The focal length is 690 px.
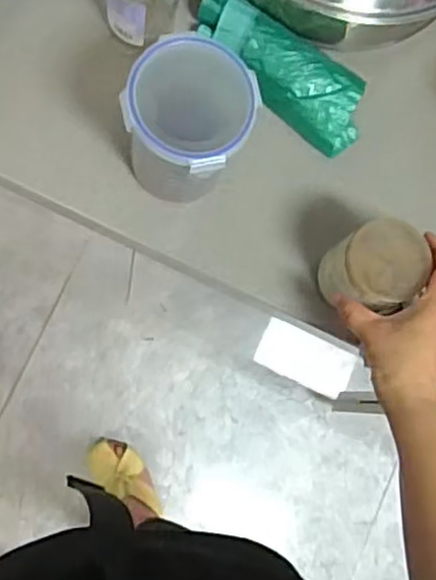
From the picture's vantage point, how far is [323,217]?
26.35 inches

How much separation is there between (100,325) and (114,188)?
2.542 ft

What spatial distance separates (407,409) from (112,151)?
36.2cm

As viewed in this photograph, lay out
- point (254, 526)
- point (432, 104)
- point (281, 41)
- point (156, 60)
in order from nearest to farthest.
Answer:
1. point (156, 60)
2. point (281, 41)
3. point (432, 104)
4. point (254, 526)

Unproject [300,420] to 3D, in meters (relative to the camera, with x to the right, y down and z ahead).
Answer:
(0.174, 0.274, 1.424)

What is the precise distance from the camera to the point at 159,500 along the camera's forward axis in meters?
1.343

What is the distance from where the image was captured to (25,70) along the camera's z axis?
66.8 cm

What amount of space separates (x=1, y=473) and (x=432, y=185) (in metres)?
1.006

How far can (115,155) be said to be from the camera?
662 millimetres

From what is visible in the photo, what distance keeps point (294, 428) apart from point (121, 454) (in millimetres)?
358

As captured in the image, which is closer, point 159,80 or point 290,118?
point 159,80

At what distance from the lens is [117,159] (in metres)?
0.662

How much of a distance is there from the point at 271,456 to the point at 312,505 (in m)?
0.143

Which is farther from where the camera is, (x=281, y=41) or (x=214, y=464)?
(x=214, y=464)

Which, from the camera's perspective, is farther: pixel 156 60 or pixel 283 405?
pixel 283 405

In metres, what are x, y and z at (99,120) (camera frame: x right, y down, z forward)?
(-0.112, -0.160, 0.664)

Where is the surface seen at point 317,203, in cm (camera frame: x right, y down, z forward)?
(9.9, -8.5, 67.9)

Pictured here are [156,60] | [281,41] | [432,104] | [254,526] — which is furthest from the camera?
[254,526]

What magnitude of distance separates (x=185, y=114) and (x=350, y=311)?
0.682ft

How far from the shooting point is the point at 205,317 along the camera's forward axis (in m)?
1.424

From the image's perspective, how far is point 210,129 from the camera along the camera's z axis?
54.1 cm

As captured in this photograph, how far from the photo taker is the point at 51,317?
139.2cm

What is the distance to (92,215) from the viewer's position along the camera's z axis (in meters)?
0.659
